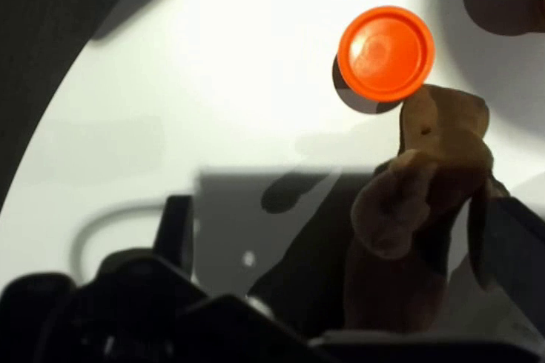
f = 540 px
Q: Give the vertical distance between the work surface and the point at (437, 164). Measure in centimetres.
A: Around 6.4 cm.
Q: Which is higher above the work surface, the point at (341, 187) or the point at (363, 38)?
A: The point at (363, 38).
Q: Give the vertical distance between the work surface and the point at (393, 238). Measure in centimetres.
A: Around 8.8 cm.
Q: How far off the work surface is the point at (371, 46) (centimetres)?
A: Around 5.3 cm.
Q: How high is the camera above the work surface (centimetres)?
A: Around 36.1 cm.
